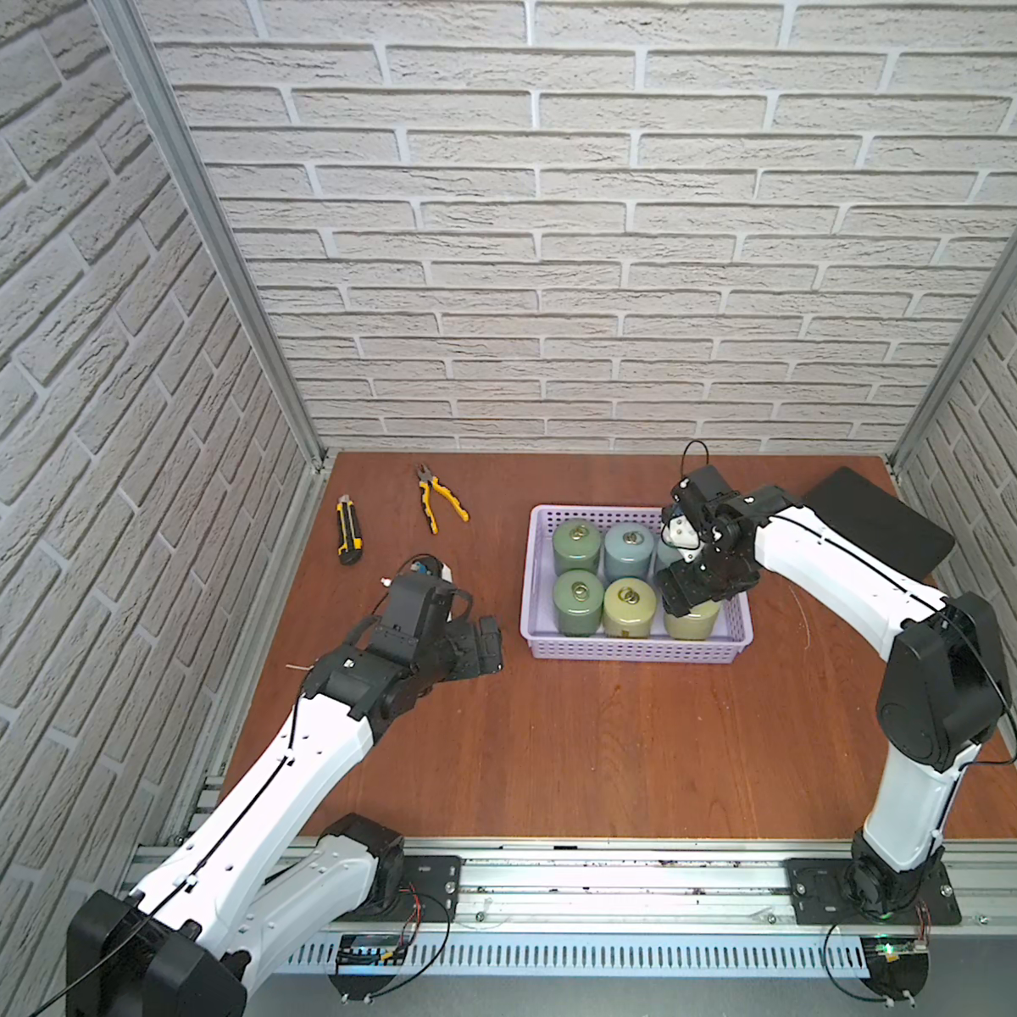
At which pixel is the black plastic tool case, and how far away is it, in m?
(886, 517), 1.071 m
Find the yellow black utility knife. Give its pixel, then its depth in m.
(350, 547), 1.068 m
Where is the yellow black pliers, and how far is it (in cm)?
(428, 481), 116.3 cm
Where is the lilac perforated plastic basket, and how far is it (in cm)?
(593, 592), 92.9 cm
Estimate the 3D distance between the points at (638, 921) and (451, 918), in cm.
22.4
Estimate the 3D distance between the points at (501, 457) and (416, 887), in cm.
75.5
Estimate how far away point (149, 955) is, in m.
0.434
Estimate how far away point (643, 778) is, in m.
0.844
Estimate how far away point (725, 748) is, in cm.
87.3
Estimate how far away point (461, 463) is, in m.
1.220
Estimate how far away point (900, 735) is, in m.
0.532
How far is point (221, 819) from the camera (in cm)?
44.5
